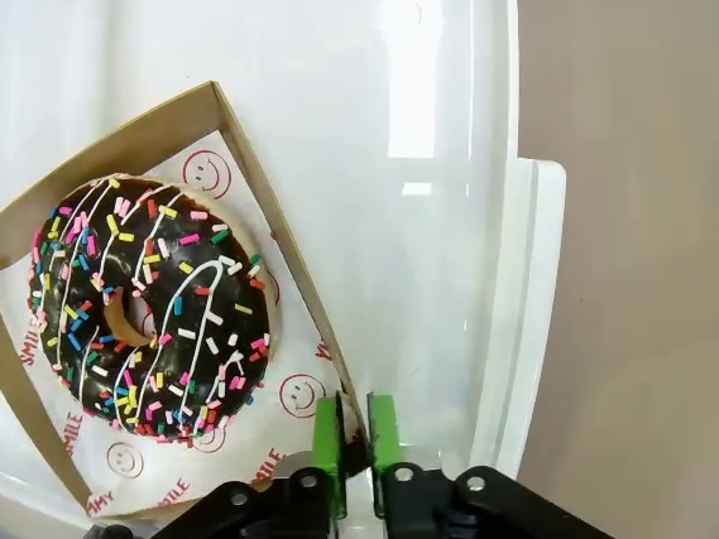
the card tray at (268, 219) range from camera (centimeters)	15.4
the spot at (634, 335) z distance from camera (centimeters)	16.4
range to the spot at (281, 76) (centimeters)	14.4
